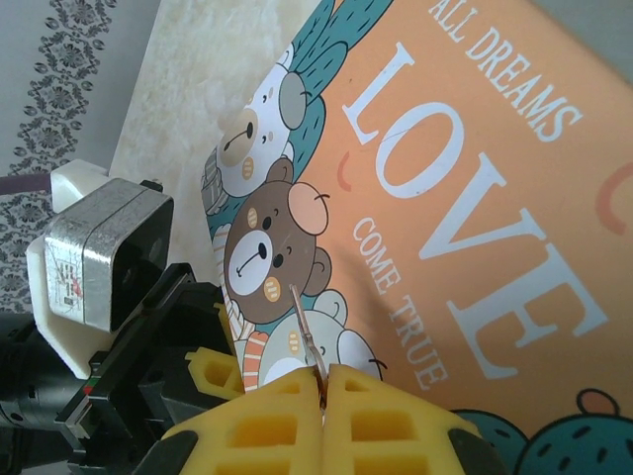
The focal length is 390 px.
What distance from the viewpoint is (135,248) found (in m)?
0.14

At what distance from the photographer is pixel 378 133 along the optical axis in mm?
106

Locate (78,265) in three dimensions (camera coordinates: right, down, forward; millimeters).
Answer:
(-77, 8, 125)

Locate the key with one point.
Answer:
[307,336]

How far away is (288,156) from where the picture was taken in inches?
5.26

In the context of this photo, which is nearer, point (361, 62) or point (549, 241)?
point (549, 241)

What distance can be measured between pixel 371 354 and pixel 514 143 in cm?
5.7

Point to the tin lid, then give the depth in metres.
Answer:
(475, 198), 0.081 metres

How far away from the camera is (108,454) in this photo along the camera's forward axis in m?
0.15

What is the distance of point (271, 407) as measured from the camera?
0.234 feet

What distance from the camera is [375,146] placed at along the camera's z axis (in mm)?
105

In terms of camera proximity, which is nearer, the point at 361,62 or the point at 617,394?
the point at 617,394

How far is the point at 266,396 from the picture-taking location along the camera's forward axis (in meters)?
0.08

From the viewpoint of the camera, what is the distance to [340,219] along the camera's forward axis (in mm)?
111

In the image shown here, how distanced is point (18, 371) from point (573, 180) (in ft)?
0.72

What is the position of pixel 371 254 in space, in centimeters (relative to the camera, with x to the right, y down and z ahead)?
(1.4, 0.3, 9.9)

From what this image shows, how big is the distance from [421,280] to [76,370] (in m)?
0.14

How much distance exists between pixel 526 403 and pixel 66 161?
67.6 centimetres
